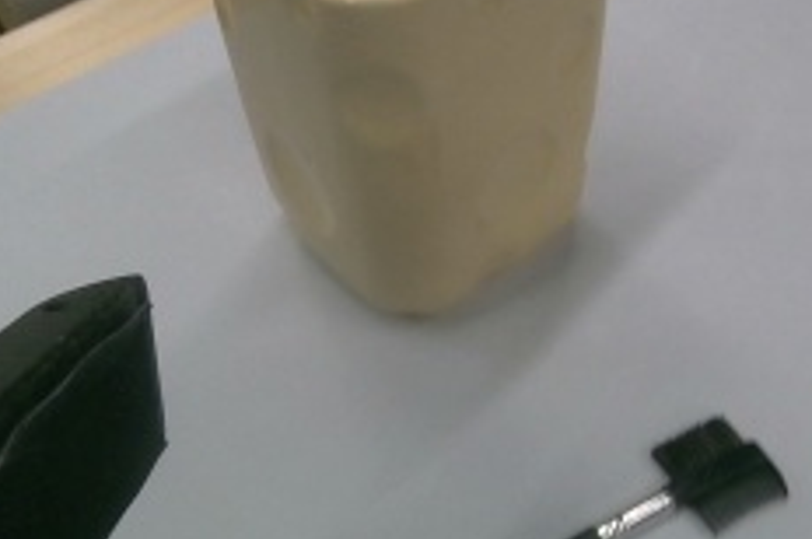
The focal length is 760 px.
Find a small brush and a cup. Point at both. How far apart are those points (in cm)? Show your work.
Small brush: pixel (607, 530), depth ≈ 18.3 cm
Cup: pixel (414, 57), depth ≈ 15.4 cm
Gap in the image plane ≈ 11.6 cm
Depth gap = 18.3 - 15.4 = 2.9 cm
Total distance = √(gap in the image plane² + depth gap²) = √(11.6² + 2.9²) = 12.0 cm
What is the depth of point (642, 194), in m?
0.257
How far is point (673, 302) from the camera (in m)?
0.227
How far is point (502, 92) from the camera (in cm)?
17.6
